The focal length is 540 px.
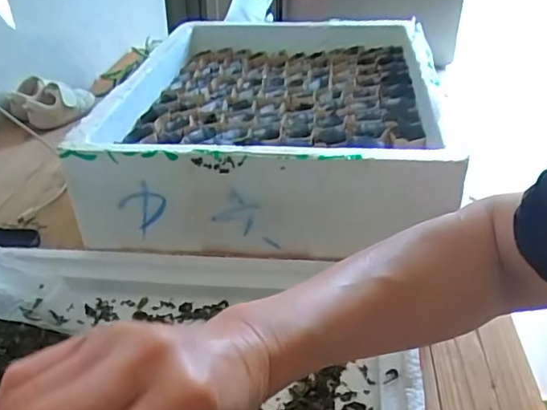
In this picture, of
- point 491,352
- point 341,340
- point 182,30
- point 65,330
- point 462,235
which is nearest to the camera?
point 341,340

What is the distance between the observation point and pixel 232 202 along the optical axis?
0.500 m

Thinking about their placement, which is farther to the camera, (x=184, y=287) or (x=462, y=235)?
(x=184, y=287)

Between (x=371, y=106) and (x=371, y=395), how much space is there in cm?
36.0

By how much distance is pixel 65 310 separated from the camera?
42.2 centimetres

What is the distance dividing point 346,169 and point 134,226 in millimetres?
210

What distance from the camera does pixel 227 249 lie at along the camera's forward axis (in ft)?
1.718

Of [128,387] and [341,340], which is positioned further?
[341,340]

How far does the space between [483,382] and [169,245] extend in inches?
12.19

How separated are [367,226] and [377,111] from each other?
196mm

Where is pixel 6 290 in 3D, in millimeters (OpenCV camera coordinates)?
(-205, 66, 408)

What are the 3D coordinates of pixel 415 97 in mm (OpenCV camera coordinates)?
(175, -132, 671)

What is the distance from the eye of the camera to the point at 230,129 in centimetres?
59.9

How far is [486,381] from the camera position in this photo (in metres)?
0.460

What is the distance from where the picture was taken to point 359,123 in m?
0.616

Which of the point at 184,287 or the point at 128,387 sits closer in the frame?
the point at 128,387

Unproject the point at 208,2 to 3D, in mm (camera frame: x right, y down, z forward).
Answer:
(-288, -895, 2399)

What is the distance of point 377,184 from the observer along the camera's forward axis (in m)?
0.467

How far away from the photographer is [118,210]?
509mm

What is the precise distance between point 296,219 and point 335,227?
36mm

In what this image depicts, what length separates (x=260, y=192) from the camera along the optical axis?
490mm

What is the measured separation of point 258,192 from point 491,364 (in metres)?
0.255

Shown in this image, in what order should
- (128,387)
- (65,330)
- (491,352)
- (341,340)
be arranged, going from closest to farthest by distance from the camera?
(128,387) → (341,340) → (65,330) → (491,352)
